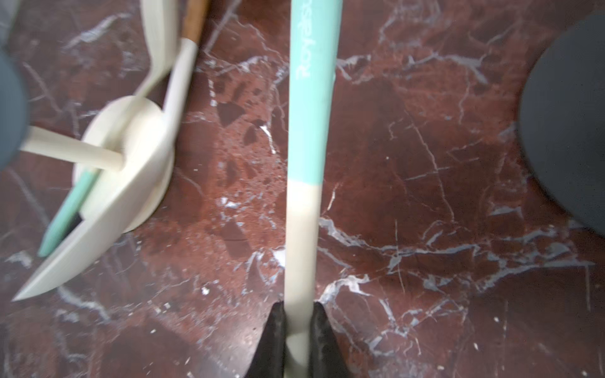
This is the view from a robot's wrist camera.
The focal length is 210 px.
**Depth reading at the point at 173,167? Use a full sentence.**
From the lens, the point at 173,167 is about 20.7 centimetres away.

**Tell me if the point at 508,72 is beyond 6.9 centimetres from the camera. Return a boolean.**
True

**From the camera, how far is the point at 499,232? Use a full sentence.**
By my estimate, the point at 499,232 is 12.8 centimetres from the camera.

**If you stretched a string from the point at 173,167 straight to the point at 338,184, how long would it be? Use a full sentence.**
The distance from the point at 173,167 to the point at 338,184 is 16.0 centimetres.

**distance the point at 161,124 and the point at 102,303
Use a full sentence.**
Measured point to point, the point at 161,124 and the point at 102,303 are 17.7 centimetres apart.

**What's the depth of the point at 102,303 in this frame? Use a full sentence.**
From the viewpoint of this photo, the point at 102,303 is 21.2 centimetres away.

